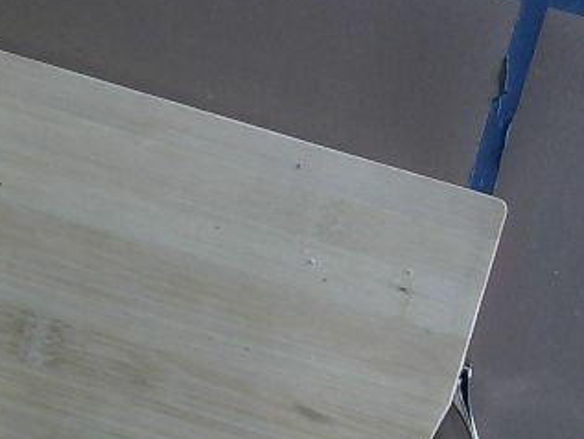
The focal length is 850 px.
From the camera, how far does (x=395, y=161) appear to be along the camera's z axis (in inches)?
13.36

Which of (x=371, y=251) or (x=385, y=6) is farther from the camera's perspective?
(x=385, y=6)

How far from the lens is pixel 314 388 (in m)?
0.318

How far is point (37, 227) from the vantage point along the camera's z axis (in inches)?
12.92

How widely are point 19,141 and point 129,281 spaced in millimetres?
68

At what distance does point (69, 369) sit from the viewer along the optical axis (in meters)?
0.322

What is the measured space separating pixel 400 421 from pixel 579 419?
0.074 meters

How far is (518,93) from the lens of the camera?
1.112 ft

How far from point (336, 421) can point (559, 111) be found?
150 mm

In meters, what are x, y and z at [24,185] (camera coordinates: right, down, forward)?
(-0.101, -0.012, 0.330)

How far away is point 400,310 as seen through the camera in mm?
320

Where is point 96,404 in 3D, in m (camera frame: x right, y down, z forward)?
(-0.073, 0.070, 0.321)

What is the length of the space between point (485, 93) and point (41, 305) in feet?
0.625

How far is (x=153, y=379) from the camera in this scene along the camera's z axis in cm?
32.1

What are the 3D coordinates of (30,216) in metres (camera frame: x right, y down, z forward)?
(-0.098, -0.001, 0.329)

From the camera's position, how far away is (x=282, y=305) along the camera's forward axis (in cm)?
32.2

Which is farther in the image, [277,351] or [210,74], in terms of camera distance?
[210,74]

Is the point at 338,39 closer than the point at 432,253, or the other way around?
the point at 432,253

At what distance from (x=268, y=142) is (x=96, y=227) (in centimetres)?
7.2

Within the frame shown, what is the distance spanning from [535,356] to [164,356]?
0.144 m

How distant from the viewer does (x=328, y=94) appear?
1.125ft
